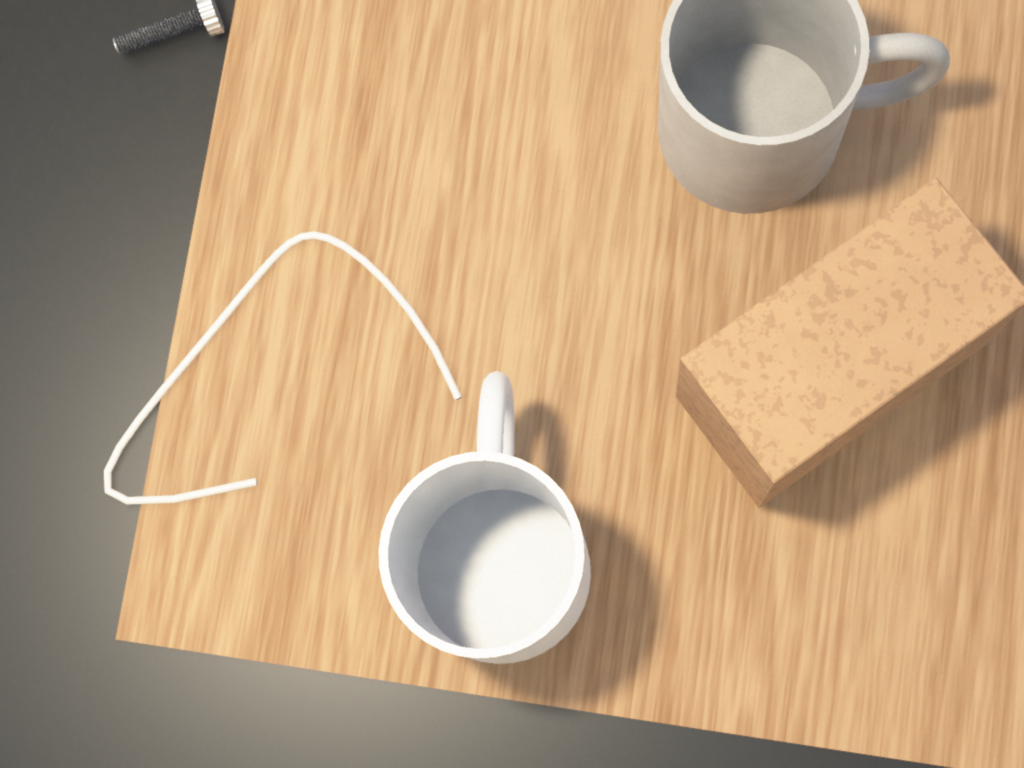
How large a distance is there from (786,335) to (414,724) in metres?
0.218

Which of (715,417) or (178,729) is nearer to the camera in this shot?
(715,417)

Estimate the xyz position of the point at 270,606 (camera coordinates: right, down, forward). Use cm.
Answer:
(-9.9, 9.1, 70.0)

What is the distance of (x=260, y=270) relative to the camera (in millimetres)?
723

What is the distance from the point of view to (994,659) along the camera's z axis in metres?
0.675

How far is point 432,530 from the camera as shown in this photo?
69.7 cm

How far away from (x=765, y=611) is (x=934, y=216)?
0.172m

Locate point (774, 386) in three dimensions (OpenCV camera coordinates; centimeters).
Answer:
(9.5, 0.1, 62.0)

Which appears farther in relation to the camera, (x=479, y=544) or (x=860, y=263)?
(x=479, y=544)

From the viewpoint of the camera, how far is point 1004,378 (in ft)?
2.280

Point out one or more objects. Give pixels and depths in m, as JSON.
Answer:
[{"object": "bolt", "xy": [173, 27], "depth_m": 0.738}]

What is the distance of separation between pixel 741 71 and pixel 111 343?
291 millimetres

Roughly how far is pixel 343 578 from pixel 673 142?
22.2 centimetres

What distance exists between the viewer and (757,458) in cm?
61.6

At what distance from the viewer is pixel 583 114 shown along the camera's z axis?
28.69 inches

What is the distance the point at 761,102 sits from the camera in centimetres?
72.0

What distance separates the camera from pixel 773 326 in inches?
24.57

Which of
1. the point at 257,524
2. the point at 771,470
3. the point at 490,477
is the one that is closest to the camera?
the point at 771,470
